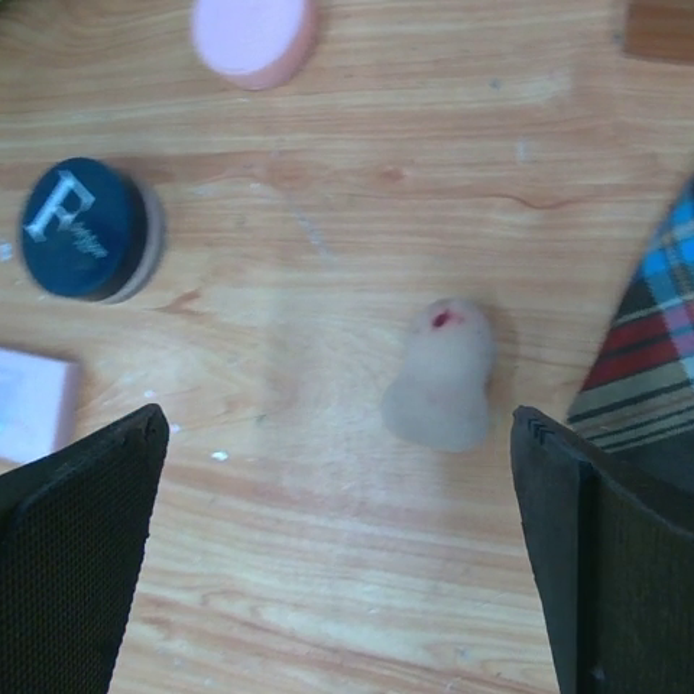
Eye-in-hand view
From which side should air be blown at the compact near x=96, y=216 to move it away from the photo's middle, left or right?
A) right B) left
Answer:
A) right
From the camera's view, a person staring at the compact near x=96, y=216 hears 'look at the pink disc near x=253, y=35'. Which way do they turn, right or left?
A) left B) right
Answer:
B) right
